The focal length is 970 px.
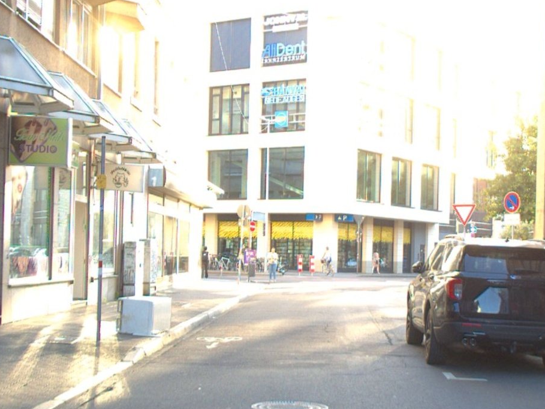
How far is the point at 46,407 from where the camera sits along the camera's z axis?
30.4 feet

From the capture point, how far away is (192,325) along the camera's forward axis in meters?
19.0

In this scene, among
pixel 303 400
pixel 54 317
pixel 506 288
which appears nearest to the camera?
pixel 303 400

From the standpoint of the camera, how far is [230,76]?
226ft

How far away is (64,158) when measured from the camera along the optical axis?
16533mm

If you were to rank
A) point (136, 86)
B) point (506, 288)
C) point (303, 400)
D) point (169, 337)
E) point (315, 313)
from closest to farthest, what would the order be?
point (303, 400) → point (506, 288) → point (169, 337) → point (315, 313) → point (136, 86)

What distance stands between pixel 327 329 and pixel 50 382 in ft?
26.9

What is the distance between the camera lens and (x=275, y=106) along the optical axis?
6736 centimetres

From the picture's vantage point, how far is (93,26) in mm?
22617

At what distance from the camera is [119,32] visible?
82.8ft

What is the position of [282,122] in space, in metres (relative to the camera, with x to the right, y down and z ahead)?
(0.67, -5.35, 66.09)

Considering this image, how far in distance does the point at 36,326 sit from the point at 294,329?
16.6 ft

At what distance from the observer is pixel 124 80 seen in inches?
1011

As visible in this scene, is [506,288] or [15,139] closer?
[506,288]

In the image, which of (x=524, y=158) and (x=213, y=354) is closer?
(x=213, y=354)

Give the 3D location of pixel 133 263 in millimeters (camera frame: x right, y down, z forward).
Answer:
(-3676, 1492, 25710)

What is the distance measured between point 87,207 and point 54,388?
1212 cm

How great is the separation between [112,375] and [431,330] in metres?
4.77

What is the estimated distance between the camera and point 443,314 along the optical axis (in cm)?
1279

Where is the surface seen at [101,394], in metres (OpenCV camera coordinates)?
(-1.85, 1.96, 10.50)

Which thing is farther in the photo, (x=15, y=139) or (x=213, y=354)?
(x=15, y=139)

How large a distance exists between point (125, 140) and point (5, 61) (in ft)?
15.6

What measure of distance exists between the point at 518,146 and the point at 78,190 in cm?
4266
